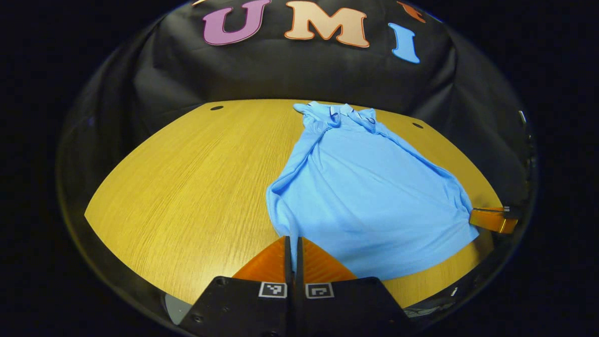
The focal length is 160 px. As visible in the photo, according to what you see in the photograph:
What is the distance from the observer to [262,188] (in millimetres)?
213

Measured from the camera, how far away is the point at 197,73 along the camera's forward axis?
1.613ft

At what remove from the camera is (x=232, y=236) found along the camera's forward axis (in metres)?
0.150

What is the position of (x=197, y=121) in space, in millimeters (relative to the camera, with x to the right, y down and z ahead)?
(-327, -176, 423)

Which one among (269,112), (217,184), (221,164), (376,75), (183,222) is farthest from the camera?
(376,75)

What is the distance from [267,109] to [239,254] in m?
0.484

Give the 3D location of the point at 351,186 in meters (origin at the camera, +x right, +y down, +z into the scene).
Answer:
(0.075, 0.029, 0.219)

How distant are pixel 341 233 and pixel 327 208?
3.9 centimetres

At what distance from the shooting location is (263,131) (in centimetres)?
35.7

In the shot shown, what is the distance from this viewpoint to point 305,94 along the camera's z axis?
24.32 inches

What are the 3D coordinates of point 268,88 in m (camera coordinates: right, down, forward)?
(-0.127, -0.385, 0.597)

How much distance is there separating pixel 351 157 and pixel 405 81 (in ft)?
2.071

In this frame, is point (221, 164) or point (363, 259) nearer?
point (363, 259)

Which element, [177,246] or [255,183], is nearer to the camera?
[177,246]

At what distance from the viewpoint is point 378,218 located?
173 millimetres

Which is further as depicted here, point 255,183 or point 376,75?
point 376,75

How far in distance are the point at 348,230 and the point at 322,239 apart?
32 mm

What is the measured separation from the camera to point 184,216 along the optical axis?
0.161 metres

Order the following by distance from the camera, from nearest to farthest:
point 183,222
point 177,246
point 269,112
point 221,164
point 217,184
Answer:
1. point 177,246
2. point 183,222
3. point 217,184
4. point 221,164
5. point 269,112

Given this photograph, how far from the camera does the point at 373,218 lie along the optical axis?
0.571ft

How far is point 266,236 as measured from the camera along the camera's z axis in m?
0.156

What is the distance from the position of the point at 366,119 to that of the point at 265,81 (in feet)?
1.485

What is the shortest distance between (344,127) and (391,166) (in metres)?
0.179
